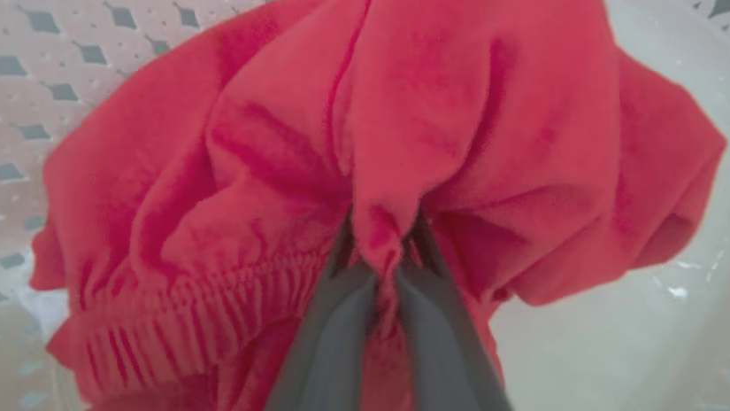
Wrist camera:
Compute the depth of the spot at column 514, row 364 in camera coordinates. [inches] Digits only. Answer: 6.5
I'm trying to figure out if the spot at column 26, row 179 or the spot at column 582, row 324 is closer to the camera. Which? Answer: spot at column 26, row 179
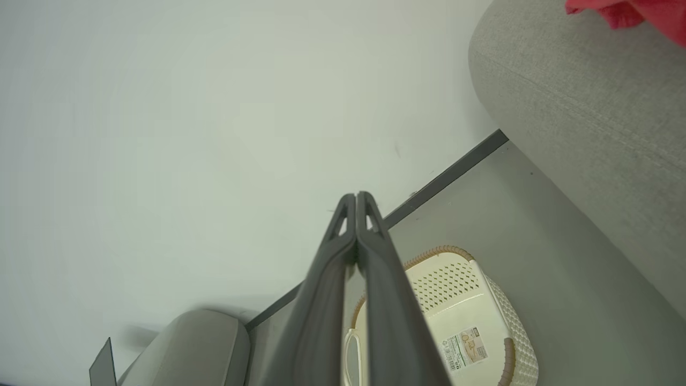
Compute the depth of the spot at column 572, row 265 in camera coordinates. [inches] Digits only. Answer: 16.0
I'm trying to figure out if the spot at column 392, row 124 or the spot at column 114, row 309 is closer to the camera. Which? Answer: spot at column 392, row 124
